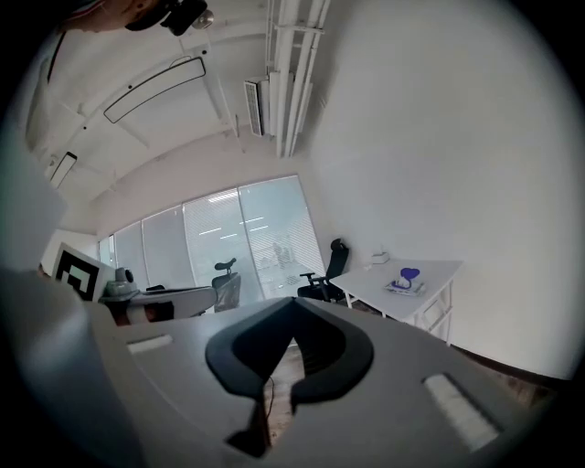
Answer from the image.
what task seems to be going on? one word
Unclear
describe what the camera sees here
A fisheye view from a gripper in a white office-like room, with dark jaws in front of a grey surface, a white table with a blue-purple object on it, office chairs and large glass panels behind.
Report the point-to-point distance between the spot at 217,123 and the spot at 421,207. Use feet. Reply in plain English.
It comes to 9.3 feet.
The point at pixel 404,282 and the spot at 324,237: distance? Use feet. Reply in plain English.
I get 5.4 feet.
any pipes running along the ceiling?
Yes, white ones.
